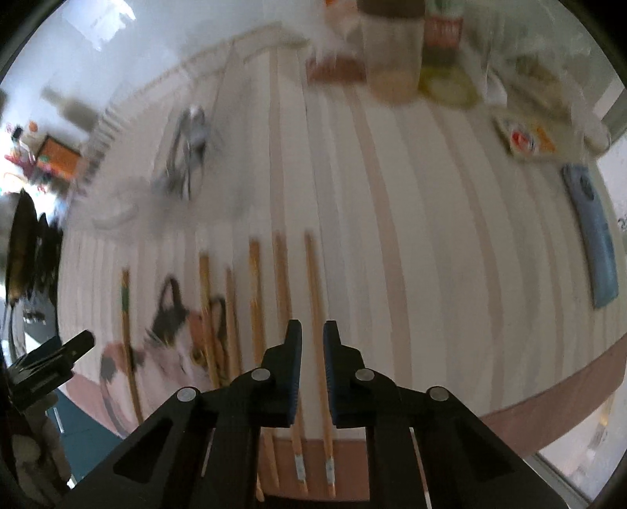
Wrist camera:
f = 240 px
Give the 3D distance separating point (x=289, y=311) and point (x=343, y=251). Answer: 6.3 centimetres.
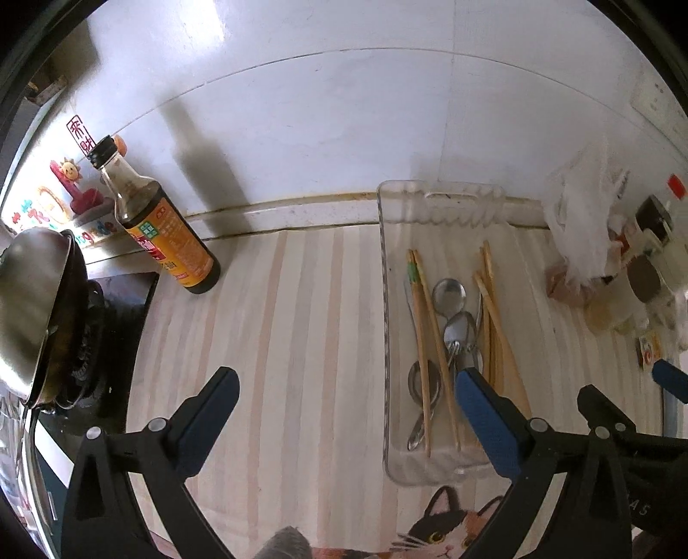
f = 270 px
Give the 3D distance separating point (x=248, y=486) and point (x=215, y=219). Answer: 36.0 centimetres.
